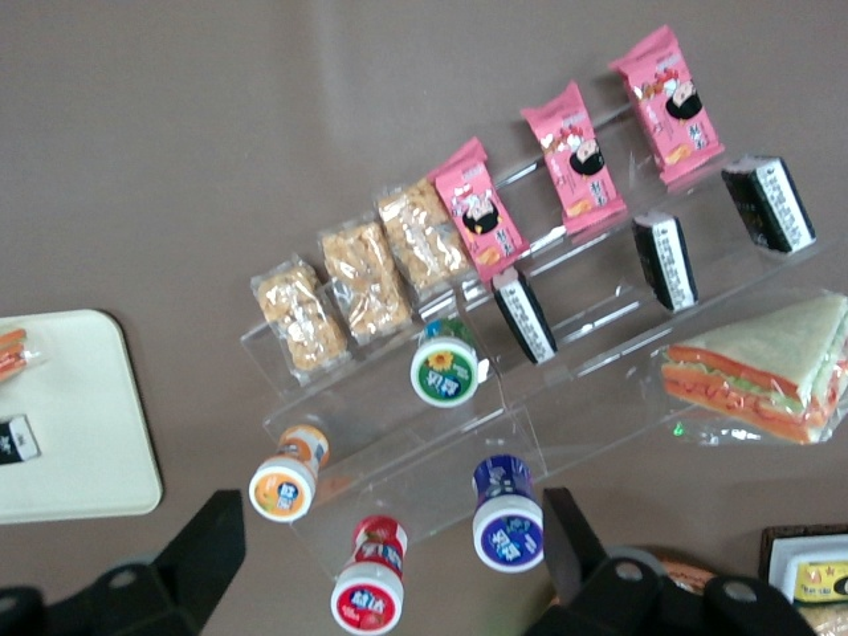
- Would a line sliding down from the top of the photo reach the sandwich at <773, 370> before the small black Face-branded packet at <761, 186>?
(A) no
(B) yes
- (A) no
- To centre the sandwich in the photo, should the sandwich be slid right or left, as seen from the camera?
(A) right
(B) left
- (B) left
